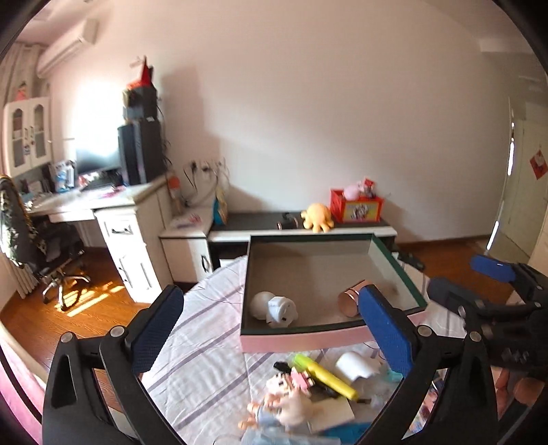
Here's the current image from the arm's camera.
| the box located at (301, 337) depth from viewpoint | 239mm |
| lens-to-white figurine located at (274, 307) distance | 271mm |
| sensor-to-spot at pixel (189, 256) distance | 1181mm |
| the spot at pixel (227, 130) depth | 1250mm |
